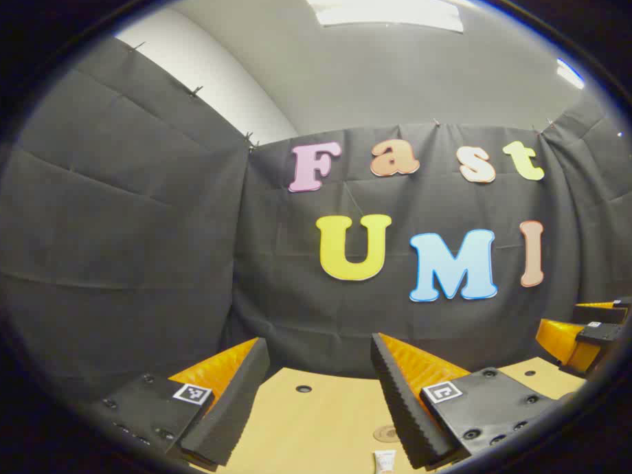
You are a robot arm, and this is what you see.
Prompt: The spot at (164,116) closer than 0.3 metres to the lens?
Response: no

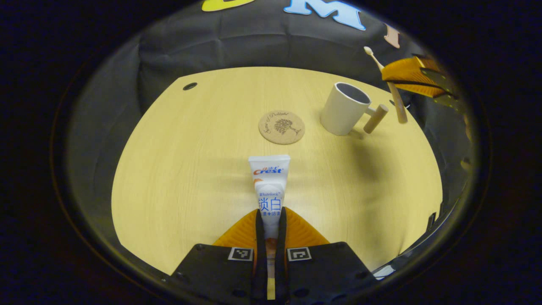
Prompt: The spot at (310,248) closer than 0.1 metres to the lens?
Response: yes

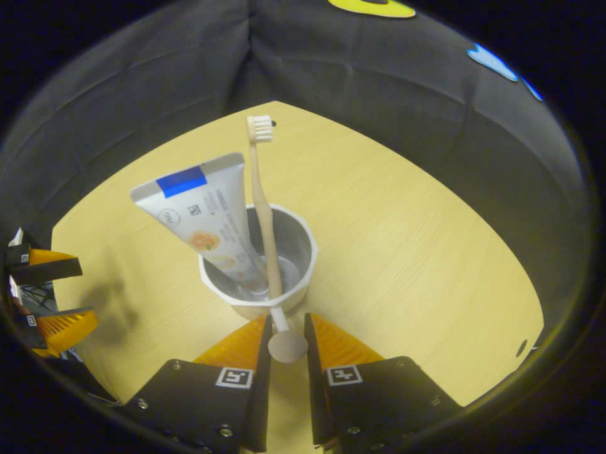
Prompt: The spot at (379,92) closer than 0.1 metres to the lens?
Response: no

